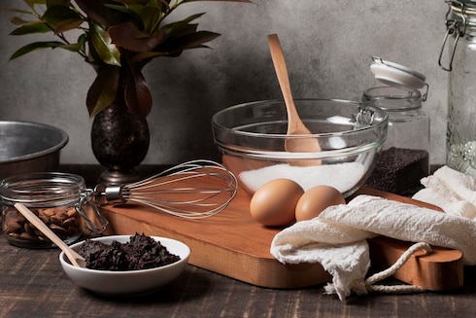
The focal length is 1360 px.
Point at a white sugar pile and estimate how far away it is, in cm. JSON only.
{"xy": [307, 175], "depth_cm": 159.4}
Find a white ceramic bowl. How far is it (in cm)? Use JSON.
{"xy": [129, 276], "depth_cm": 138.6}
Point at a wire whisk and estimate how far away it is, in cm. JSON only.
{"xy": [177, 190], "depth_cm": 163.6}
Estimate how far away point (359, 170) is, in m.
1.617
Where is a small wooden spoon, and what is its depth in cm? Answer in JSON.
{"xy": [290, 107], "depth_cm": 170.1}
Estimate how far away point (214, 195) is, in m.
1.639
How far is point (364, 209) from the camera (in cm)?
146.0
